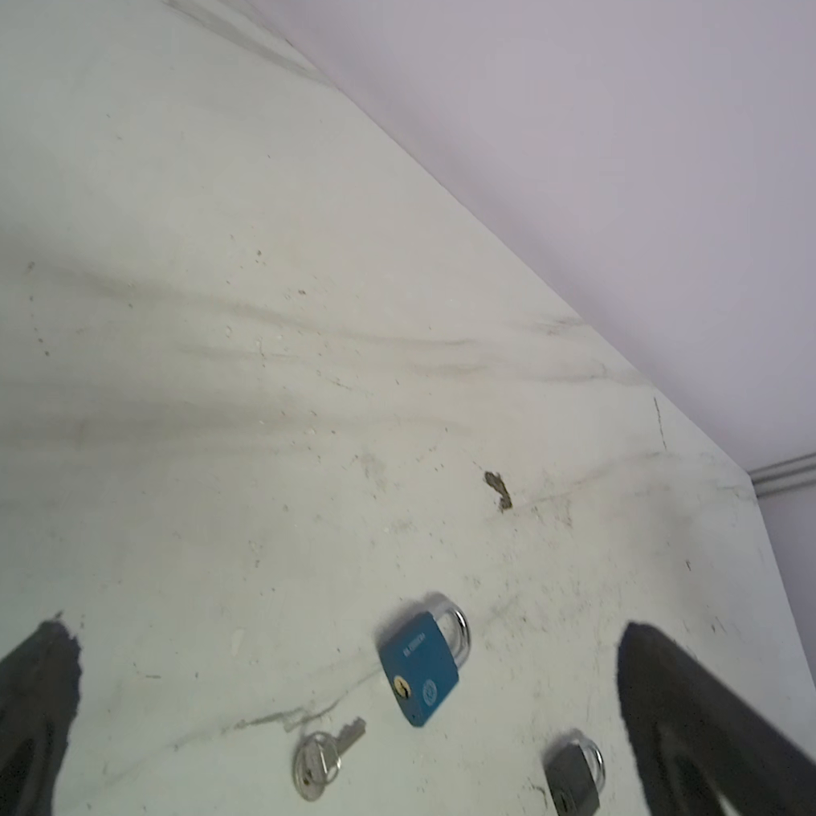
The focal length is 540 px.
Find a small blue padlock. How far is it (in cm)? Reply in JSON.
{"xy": [418, 658], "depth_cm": 27.4}
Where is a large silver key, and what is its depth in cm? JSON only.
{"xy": [316, 762], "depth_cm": 23.5}
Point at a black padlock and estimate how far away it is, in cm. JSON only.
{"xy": [573, 769], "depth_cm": 31.8}
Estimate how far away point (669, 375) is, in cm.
71.5
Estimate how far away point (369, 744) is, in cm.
25.4
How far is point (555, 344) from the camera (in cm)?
55.9
